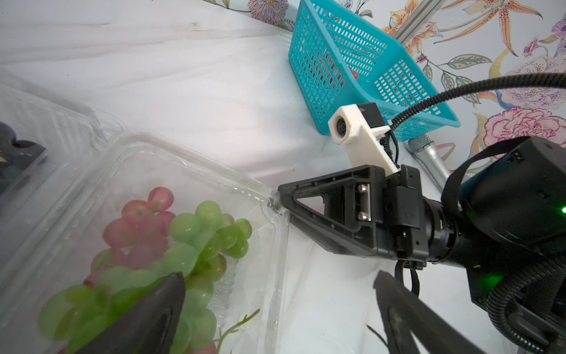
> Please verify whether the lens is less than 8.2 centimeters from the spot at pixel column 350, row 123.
no
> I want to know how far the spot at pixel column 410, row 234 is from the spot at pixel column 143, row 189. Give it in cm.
21.3 centimeters
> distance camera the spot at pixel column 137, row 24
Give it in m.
0.259 meters
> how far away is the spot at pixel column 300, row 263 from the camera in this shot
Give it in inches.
8.4 inches
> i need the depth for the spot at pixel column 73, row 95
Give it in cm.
18.2 centimeters
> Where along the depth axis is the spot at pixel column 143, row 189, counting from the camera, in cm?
17.4 centimeters
